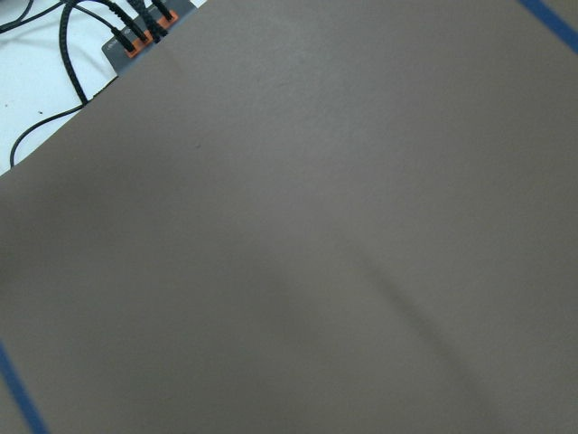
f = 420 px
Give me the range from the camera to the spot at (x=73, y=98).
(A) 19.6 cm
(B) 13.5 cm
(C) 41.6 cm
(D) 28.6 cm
(C) 41.6 cm
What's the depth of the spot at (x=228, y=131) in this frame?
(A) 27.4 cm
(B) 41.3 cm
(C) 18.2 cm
(A) 27.4 cm
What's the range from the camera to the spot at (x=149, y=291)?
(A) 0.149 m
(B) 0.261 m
(B) 0.261 m
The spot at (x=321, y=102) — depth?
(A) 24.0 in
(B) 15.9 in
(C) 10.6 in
(C) 10.6 in
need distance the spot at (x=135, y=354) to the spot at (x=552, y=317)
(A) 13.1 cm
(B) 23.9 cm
(B) 23.9 cm
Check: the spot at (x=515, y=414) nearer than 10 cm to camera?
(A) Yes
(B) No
(B) No
